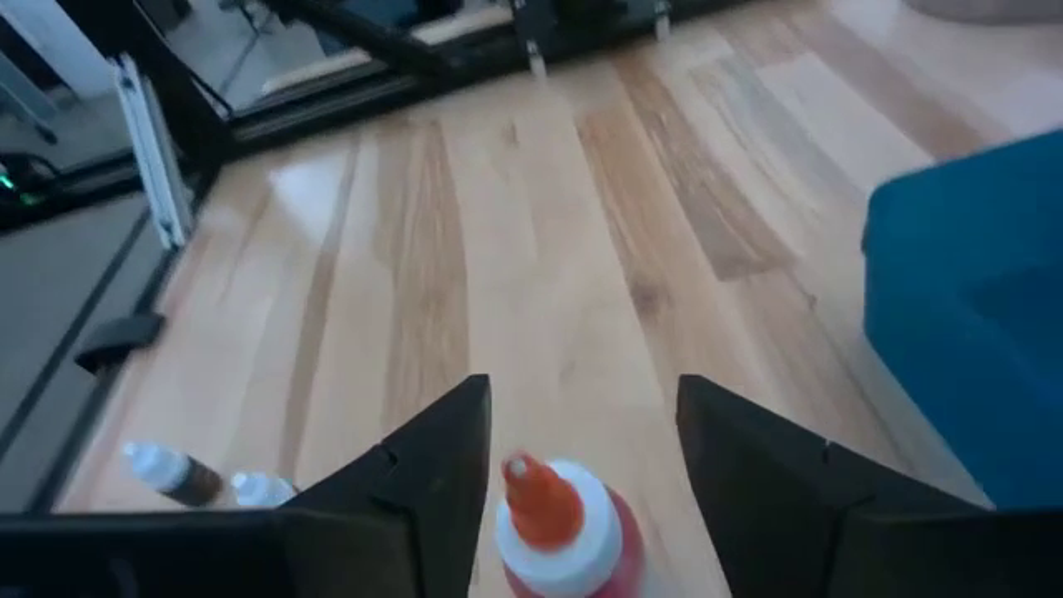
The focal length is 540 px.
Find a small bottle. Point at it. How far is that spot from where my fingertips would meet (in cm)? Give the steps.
Where the fingertips would meet: at (584, 394), depth ≈ 10.9 cm
Small bottle: at (168, 470), depth ≈ 23.9 cm
Ahead = object depth - fingertip depth = 23.9 - 10.9 = 13.0 cm
Right of the fingertips ≈ -17.4 cm
Down from the fingertips ≈ 5.7 cm
Straight-line distance = √(ahead² + right² + down²) = √(13.0² + (-17.4)² + 5.7²) = 22.5 cm
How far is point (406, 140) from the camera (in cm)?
44.5
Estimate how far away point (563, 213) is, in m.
0.33
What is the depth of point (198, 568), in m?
0.04
